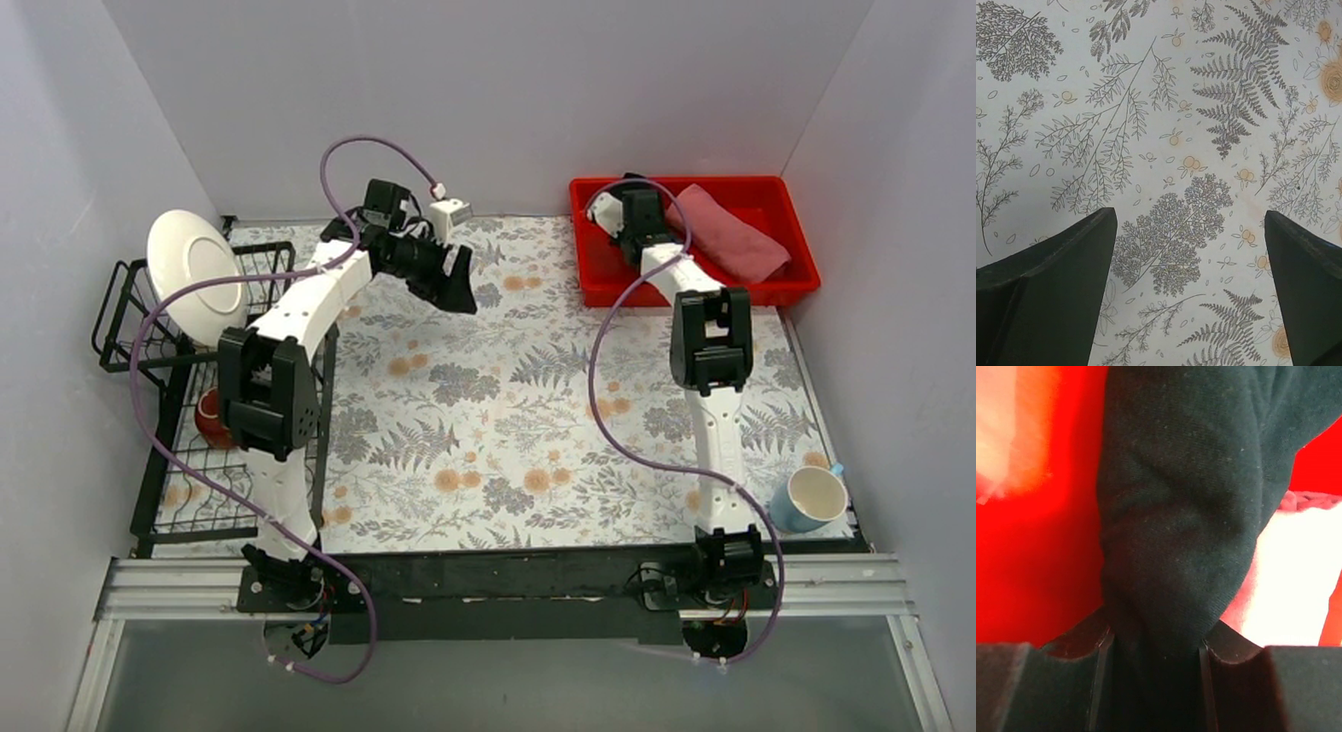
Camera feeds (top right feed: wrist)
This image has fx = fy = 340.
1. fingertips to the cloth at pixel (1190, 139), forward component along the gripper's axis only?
Roughly 14.2 cm ahead of the tips.
